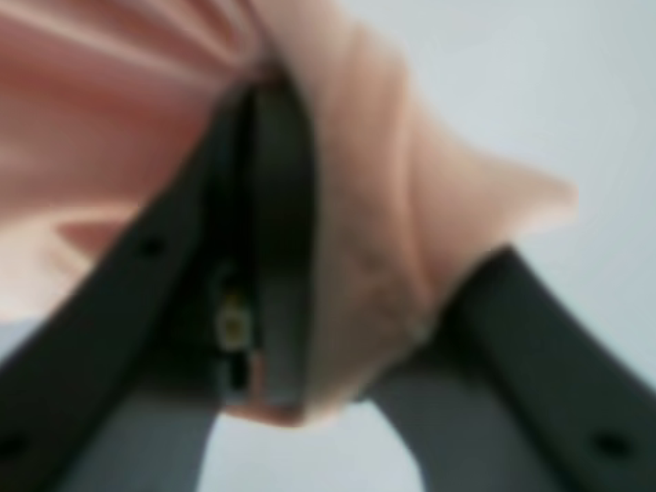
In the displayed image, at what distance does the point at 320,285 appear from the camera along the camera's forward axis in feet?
0.309

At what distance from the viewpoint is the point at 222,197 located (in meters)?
0.097

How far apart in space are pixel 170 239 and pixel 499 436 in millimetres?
42

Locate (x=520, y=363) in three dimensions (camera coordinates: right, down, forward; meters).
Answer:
(0.018, 0.011, 0.071)

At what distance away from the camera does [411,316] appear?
3.41 inches

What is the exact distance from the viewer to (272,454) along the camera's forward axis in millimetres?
374

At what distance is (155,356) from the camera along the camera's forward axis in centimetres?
7.4

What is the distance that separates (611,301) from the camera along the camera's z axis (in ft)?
1.291

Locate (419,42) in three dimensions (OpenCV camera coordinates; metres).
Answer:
(0.049, -0.110, 0.397)

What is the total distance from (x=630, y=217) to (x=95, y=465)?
380mm

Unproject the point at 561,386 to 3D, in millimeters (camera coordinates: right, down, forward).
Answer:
(20, 12, 68)

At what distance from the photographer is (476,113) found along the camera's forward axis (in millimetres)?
396

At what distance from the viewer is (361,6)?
39.6 centimetres

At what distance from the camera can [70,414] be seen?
0.063 metres
